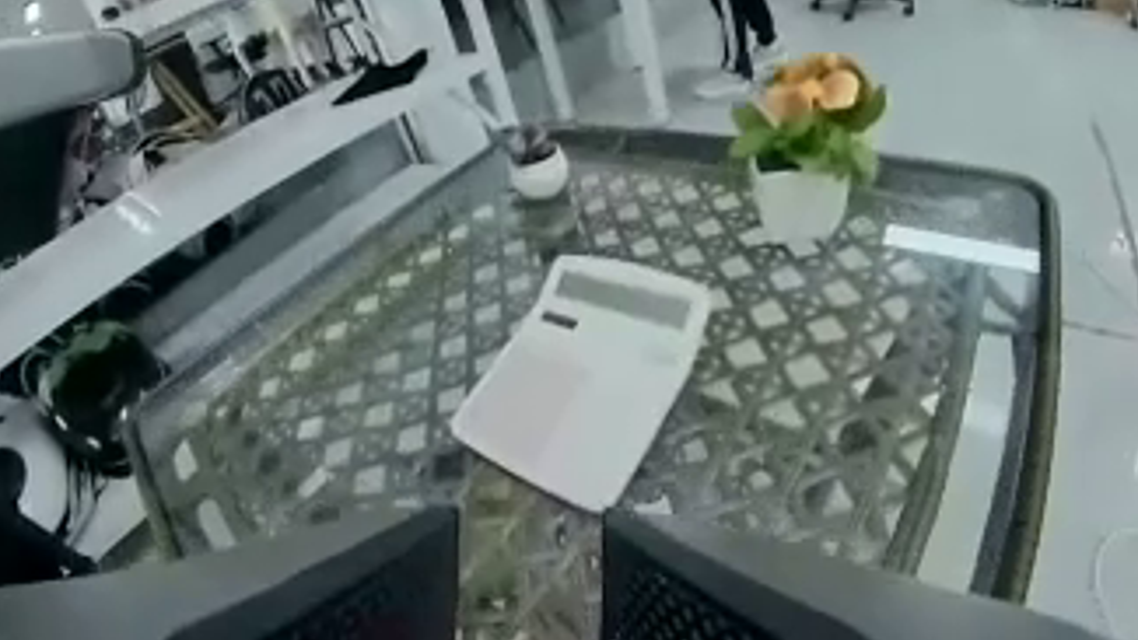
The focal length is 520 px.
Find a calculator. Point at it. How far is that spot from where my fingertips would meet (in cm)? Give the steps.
Where the fingertips would meet: pixel (496, 508), depth ≈ 10.7 cm
Calculator: pixel (586, 368), depth ≈ 32.5 cm
Ahead = object depth − fingertip depth = 32.5 − 10.7 = 21.8 cm
Right of the fingertips ≈ 4.3 cm
Down from the fingertips ≈ 1.5 cm
Distance = √(ahead² + right² + down²) = √(21.8² + 4.3² + 1.5²) = 22.3 cm
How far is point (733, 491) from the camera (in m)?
0.262
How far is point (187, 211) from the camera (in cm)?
101.2
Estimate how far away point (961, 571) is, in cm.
18.2
